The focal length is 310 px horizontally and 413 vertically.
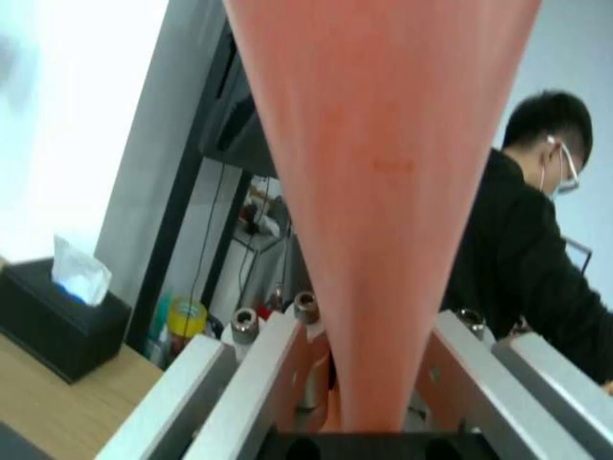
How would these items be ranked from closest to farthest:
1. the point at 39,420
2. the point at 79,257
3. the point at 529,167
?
the point at 39,420 < the point at 79,257 < the point at 529,167

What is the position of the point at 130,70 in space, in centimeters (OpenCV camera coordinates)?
(-39.8, -26.5, 69.6)

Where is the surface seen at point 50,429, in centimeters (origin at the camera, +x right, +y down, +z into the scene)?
(-42.2, 24.9, 50.5)

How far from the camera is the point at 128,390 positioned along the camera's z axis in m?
0.640

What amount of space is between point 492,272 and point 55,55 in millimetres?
1084

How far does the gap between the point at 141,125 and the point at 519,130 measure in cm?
108.9

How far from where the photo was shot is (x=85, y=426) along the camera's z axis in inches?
21.14

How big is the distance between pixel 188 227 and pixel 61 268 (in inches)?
17.69

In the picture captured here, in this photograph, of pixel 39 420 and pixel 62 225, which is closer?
pixel 39 420

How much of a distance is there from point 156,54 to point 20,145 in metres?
0.387

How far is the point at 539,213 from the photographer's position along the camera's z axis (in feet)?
2.157

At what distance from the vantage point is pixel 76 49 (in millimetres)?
713

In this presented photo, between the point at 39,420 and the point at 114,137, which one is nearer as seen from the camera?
the point at 39,420

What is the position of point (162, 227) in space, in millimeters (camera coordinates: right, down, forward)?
(-396, 0, 847)

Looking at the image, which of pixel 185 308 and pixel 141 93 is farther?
pixel 185 308

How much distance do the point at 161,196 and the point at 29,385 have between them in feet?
1.468

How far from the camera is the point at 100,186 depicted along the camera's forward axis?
0.724 m

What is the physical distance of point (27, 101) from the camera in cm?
74.0

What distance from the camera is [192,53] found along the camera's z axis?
0.793 meters

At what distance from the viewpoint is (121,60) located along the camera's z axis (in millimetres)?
697

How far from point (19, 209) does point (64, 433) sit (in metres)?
0.486

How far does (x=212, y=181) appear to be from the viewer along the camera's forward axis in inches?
43.43

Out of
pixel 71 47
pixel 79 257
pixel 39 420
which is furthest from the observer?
pixel 71 47
